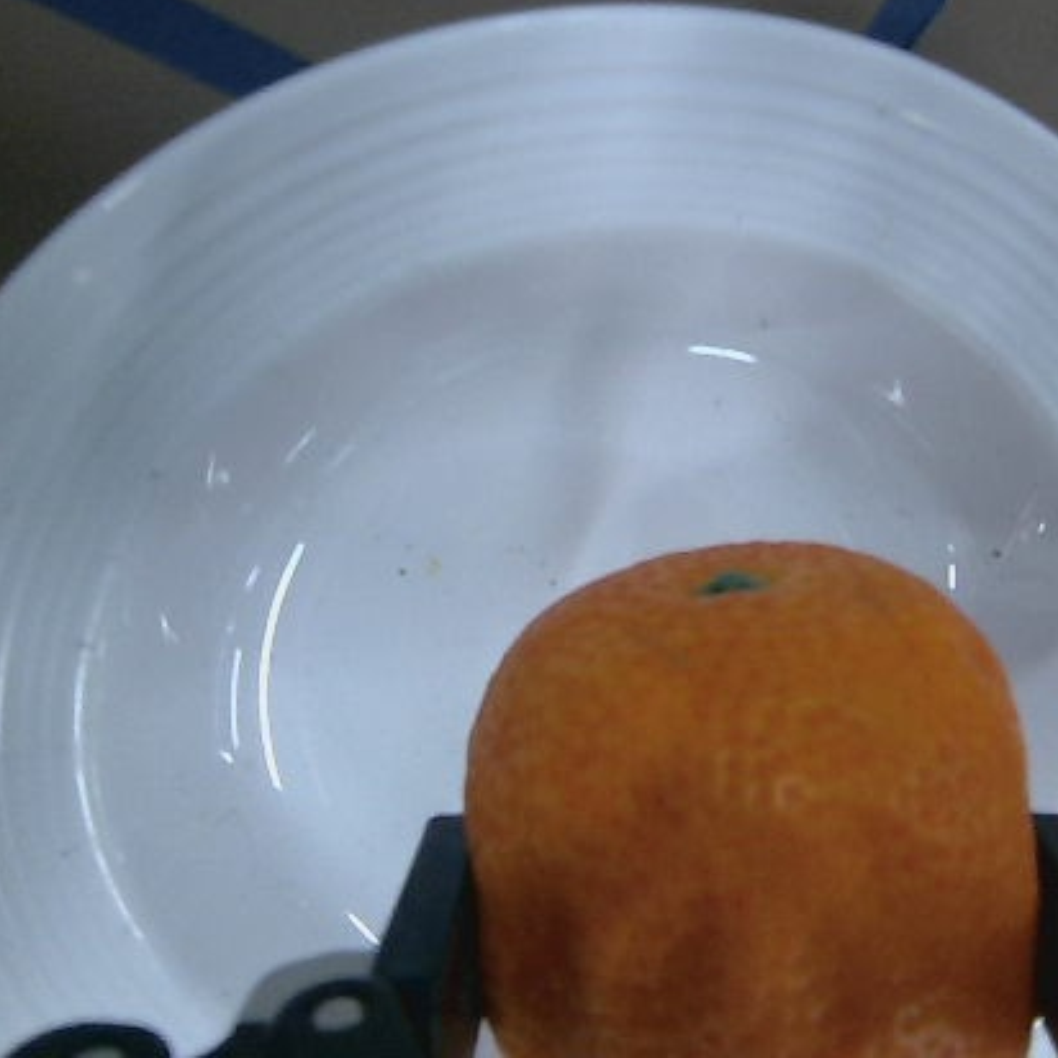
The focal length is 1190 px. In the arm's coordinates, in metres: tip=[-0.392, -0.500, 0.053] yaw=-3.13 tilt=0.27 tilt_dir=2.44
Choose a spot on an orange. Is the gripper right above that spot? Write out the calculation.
Orange: at (753, 838)
Where the gripper would land: (654, 665)
Gap right in the picture ≈ -0.007 m (measured parallel to the ground, though from here the point appears right of the landing spot)
Gap up in the picture ≈ 0.025 m (measured parallel to the ground, though from here the point appears below the landing spot)
Picture right, in the arm's axes = (cos(yaw), sin(yaw)) = (cos(-3.13), sin(-3.13)) = (-1.000, -0.012)
Picture up, in the arm's axes = (-sin(yaw), cos(yaw)) = (0.012, -1.000)
Move = gap right × picture right + gap up × picture up = -0.007 × (-1.000, -0.012) + 0.025 × (0.012, -1.000) = (0.007, -0.025) m
Goal = tip + move = (-0.392, -0.500) + (0.007, -0.025) = (-0.385, -0.525) m
Length of the move = √(0.007² + (-0.025)²) = 0.026 m
Lined up (within 0.02 m)? 0.026 ≥ 0.02, so no
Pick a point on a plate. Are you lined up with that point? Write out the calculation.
Plate: at (512, 306)
Where the gripper would land: (654, 665)
Gap right in the picture ≈ -0.024 m
Gap up in the picture ≈ 0.072 m
Picture right, in the arm's axes = (cos(yaw), sin(yaw)) = (cos(-3.13), sin(-3.13)) = (-1.000, -0.012)
Picture up, in the arm's axes = (-sin(yaw), cos(yaw)) = (0.012, -1.000)
Move = gap right × picture right + gap up × picture up = -0.024 × (-1.000, -0.012) + 0.072 × (0.012, -1.000) = (0.025, -0.072) m
Goal = tip + move = (-0.392, -0.500) + (0.025, -0.072) = (-0.367, -0.572) m
Length of the move = √(0.025² + (-0.072)²) = 0.076 m
Lined up (within 0.02 m)? 0.076 ≥ 0.02, so no
